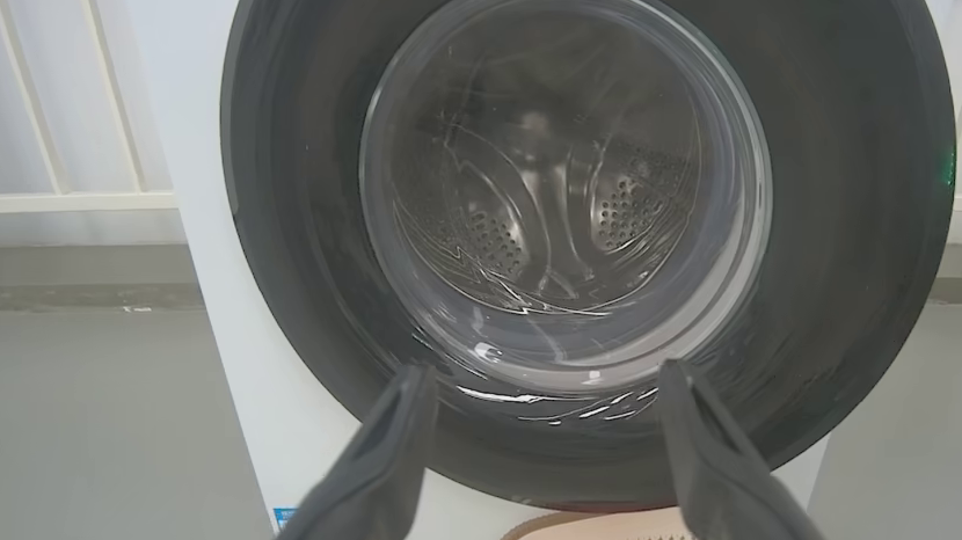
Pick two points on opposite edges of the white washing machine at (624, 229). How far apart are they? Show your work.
True size ≈ 57.8 cm
Opposite edges: (186, 229), (946, 229)
Size in the image = 946 − 186 = 760 px
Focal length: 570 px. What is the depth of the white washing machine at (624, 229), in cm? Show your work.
Distance = focal length × true size ÷ size in the image = 570 × 57.8 ÷ 760 = 43.4 cm
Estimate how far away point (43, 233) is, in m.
1.278
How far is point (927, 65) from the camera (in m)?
0.364
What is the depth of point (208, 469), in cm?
77.6
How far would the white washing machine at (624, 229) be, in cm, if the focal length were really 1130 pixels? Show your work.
Distance = focal length × true size ÷ size in the image = 1130 × 57.8 ÷ 760 = 85.9 cm
